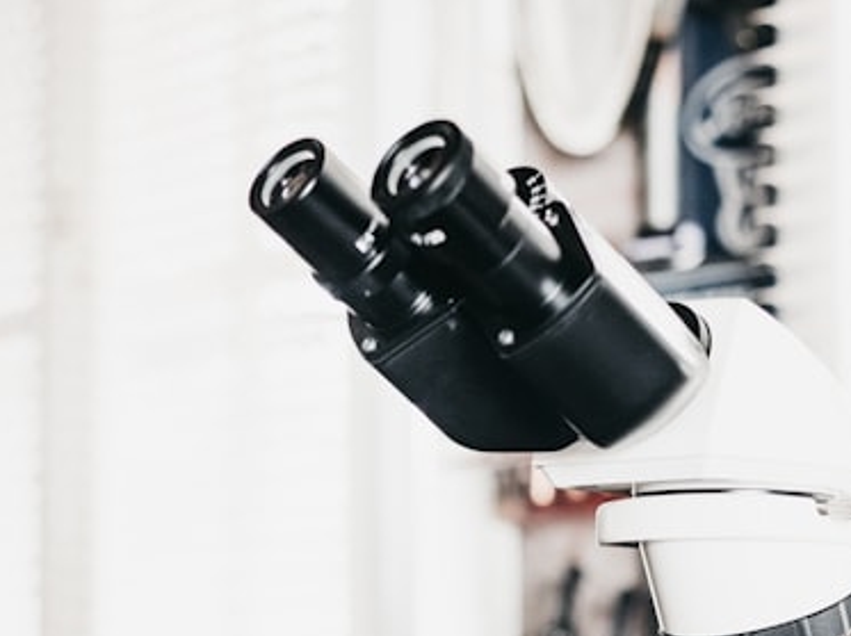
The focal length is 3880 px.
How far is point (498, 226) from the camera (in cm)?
112.2
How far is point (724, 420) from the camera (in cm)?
116.9
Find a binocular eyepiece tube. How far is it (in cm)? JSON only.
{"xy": [482, 295], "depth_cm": 114.4}
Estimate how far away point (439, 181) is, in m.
1.104
